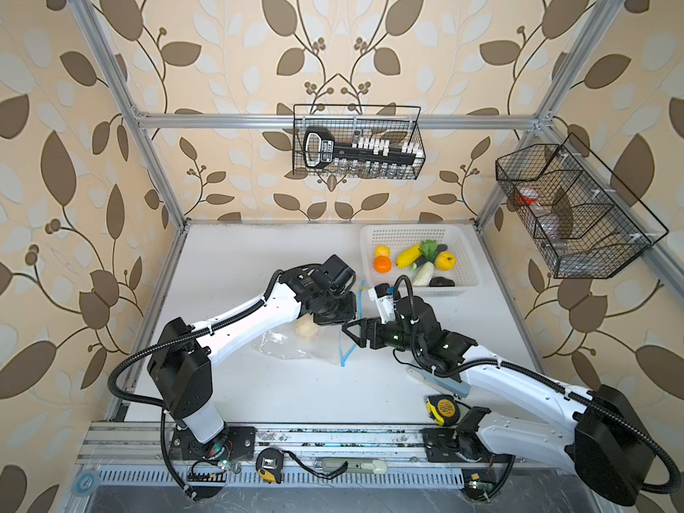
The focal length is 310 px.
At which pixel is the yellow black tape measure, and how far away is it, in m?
(443, 408), 0.778 m
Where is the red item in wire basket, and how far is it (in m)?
(529, 196), 0.823 m
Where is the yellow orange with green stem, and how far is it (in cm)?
(446, 260), 104.2 cm
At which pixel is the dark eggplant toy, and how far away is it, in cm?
(437, 281), 99.0 cm
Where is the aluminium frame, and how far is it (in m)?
(628, 213), 0.669 m
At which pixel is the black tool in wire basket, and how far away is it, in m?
(319, 155), 0.876 m
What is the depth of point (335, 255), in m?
0.634
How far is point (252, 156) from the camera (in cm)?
104.0
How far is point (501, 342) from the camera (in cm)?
91.8
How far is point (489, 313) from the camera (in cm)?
98.1
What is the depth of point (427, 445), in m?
0.749
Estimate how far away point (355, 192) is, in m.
1.159
